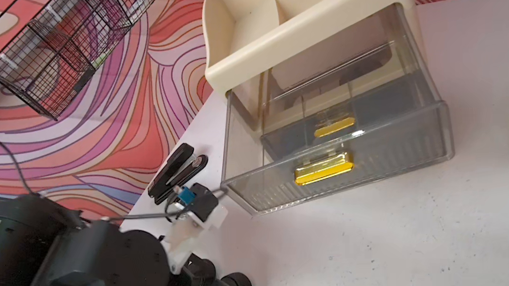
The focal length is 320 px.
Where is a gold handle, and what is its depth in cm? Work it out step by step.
Pixel: (337, 164)
Edges: (295, 178), (352, 160)
Span in the image = √((352 - 295)² + (178 - 160)²) = 60 px
Physical span ≈ 4.9 cm
Depth = focal length × physical span / span in the image = 320 × 4.9 / 60 = 26.1 cm
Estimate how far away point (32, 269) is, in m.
0.260
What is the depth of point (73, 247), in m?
0.250
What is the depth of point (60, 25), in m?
0.647
